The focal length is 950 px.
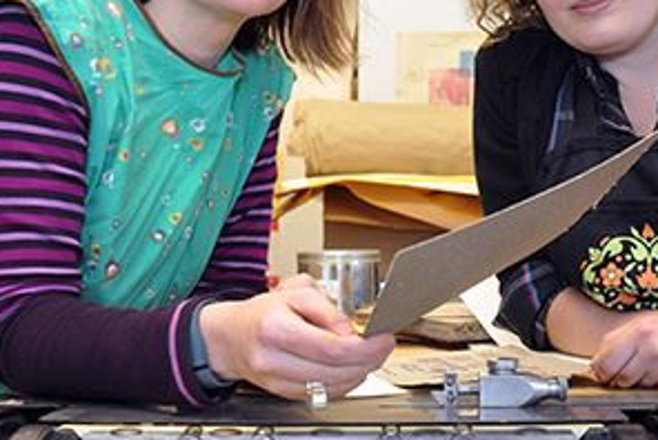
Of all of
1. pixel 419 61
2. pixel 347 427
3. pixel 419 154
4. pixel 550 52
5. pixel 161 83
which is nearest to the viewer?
pixel 347 427

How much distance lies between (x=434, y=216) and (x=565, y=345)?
62 centimetres

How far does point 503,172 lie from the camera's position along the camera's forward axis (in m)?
1.24

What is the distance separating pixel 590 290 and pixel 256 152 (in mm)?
424

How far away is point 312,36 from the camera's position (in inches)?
47.0

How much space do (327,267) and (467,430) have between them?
3.07ft

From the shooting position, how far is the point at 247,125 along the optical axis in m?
1.11

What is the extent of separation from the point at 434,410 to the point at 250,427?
135mm

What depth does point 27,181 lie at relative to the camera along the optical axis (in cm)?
83

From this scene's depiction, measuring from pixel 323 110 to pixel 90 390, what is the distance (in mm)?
1190

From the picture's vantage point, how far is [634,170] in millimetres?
1090

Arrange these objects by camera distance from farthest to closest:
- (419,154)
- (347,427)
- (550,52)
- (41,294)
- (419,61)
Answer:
(419,61) > (419,154) > (550,52) > (41,294) > (347,427)

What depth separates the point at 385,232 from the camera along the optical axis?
1.86 meters

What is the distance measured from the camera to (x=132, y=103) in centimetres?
92

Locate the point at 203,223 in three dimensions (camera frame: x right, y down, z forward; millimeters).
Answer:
(-135, 3, 1049)

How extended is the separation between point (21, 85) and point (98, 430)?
1.10 feet

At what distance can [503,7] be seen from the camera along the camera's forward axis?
4.25 ft

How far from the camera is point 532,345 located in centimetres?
119

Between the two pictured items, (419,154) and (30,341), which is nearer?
(30,341)

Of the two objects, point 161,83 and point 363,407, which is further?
point 161,83

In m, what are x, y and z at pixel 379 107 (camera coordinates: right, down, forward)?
(0.10, -0.22, 1.88)

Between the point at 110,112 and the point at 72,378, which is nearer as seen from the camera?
the point at 72,378

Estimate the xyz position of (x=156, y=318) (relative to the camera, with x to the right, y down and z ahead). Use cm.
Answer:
(-13, 8, 76)
